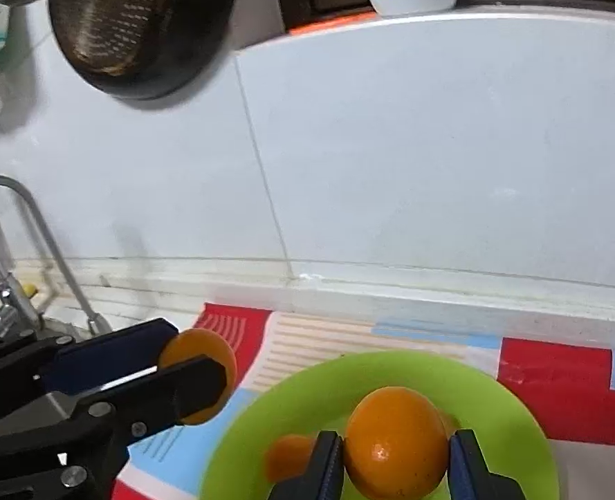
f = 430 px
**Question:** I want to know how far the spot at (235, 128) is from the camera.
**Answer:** Around 33.0 cm.

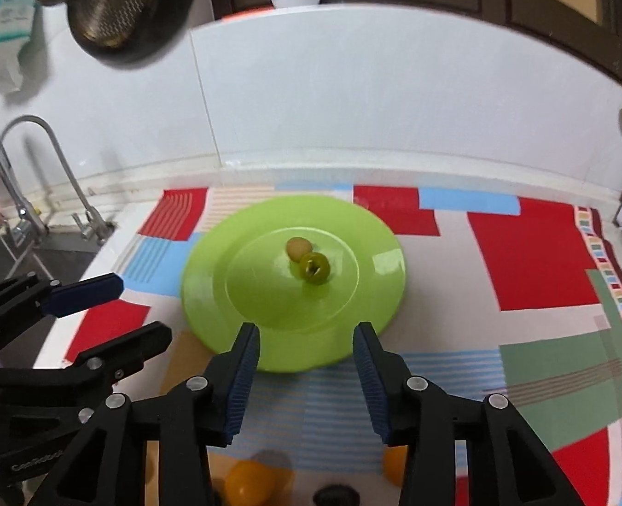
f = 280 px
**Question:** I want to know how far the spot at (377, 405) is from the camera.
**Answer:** Around 7.3 cm.

